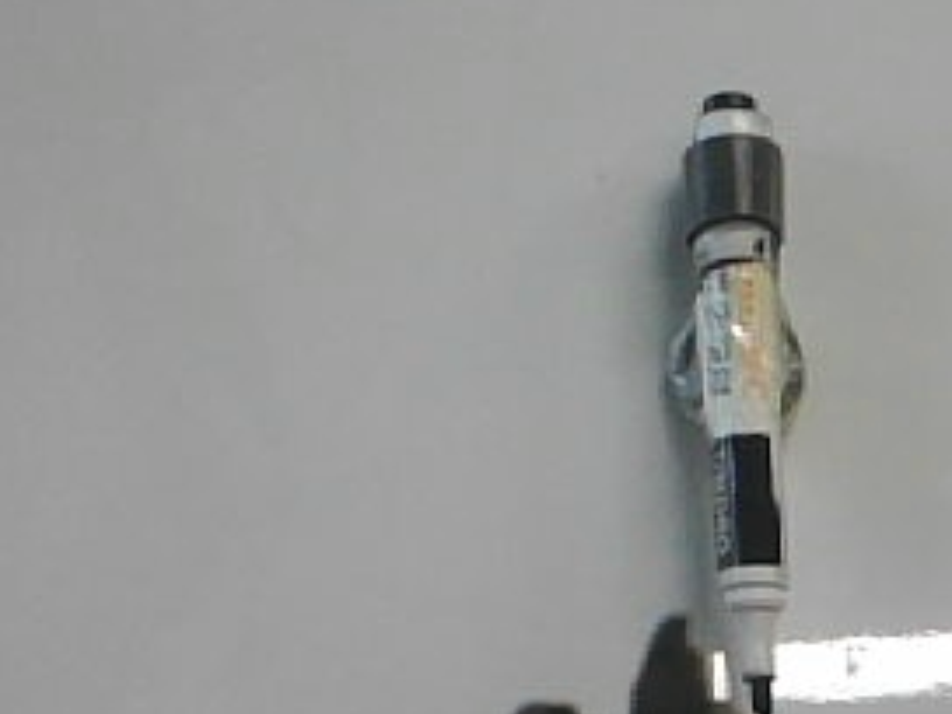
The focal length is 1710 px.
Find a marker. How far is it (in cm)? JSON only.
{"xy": [736, 362], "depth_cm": 35.3}
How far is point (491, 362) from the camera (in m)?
0.38
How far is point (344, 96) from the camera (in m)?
0.39
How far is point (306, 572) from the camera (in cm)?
37.2
